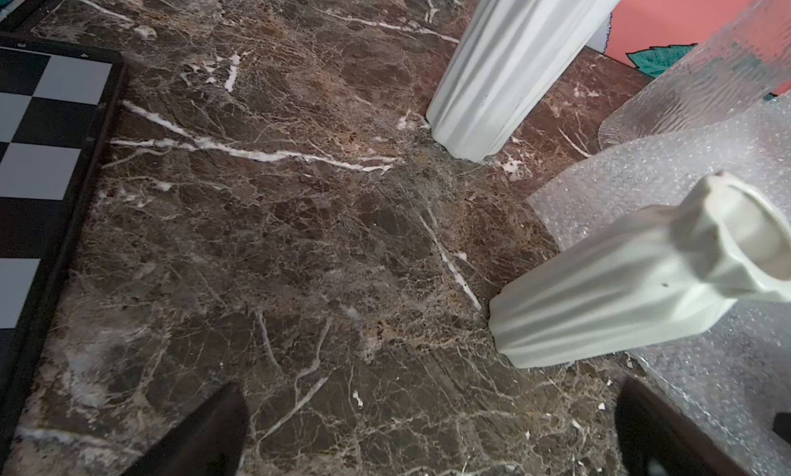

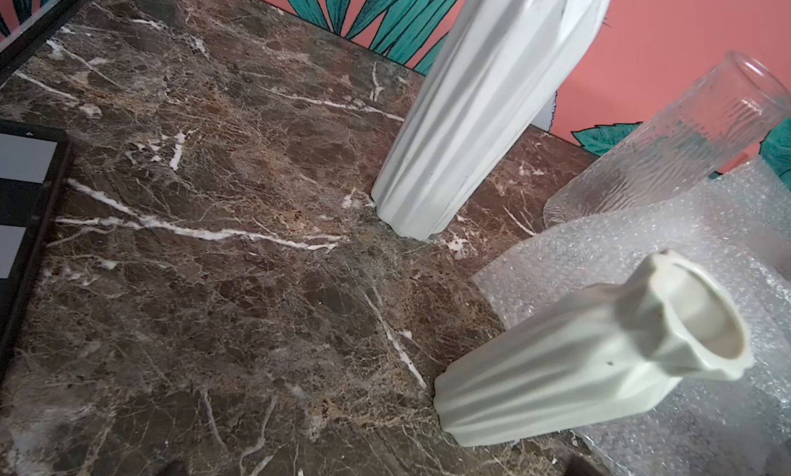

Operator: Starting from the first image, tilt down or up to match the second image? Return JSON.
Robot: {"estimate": "up"}
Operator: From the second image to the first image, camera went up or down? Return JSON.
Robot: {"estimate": "down"}
